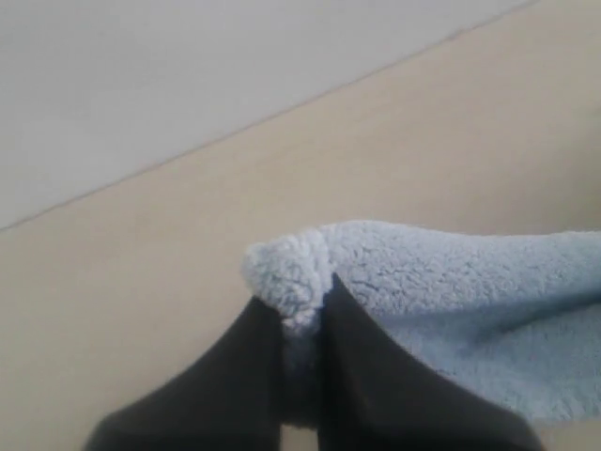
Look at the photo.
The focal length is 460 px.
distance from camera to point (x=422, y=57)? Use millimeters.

563

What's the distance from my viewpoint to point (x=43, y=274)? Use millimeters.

547

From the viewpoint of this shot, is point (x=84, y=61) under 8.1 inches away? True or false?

false

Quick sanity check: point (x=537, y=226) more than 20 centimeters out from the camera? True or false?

true

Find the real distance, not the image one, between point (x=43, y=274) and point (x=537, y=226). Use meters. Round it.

0.54

